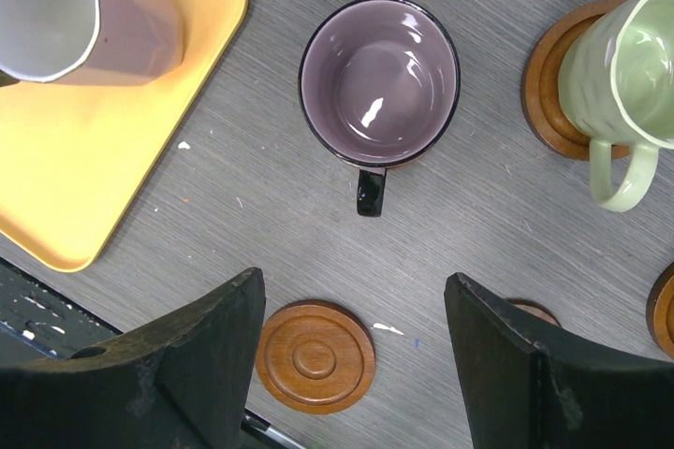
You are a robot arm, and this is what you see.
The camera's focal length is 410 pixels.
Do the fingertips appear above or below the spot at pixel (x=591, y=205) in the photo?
below
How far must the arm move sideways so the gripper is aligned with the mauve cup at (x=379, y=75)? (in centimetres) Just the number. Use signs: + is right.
1.6
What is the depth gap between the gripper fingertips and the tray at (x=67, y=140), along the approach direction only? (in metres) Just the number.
0.197
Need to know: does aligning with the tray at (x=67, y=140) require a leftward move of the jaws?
yep
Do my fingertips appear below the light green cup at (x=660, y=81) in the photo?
yep
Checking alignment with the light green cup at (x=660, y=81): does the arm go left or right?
right
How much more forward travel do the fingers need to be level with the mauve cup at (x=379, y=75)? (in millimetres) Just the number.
194
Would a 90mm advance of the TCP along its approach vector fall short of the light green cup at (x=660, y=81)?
yep
